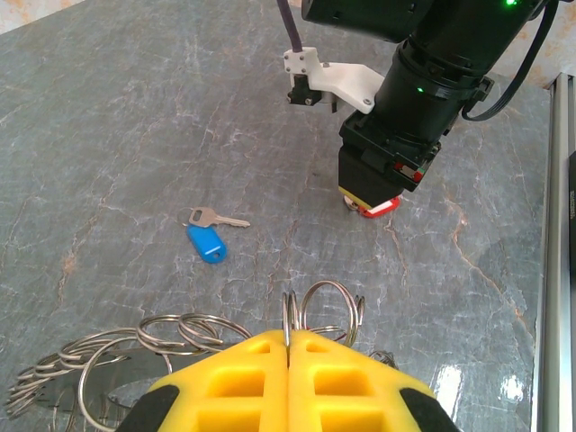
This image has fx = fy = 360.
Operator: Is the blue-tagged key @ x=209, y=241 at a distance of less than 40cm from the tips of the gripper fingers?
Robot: Yes.
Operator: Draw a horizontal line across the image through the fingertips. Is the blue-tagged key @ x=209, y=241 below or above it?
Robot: Above.
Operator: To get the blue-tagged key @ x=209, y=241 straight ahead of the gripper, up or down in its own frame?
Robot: Down.
